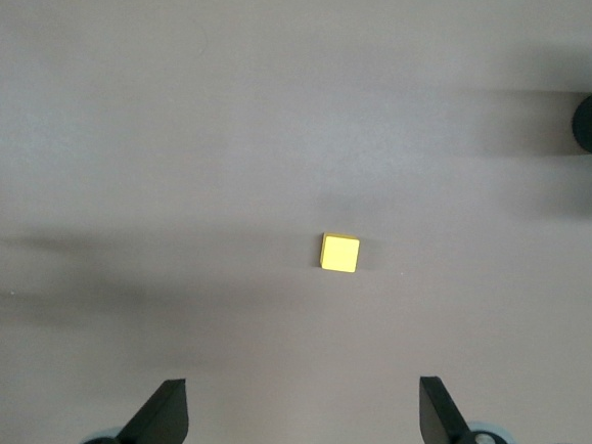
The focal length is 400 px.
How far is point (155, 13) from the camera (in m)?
0.560
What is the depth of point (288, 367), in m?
0.657
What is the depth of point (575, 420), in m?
0.705
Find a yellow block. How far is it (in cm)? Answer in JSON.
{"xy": [339, 254], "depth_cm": 58.6}
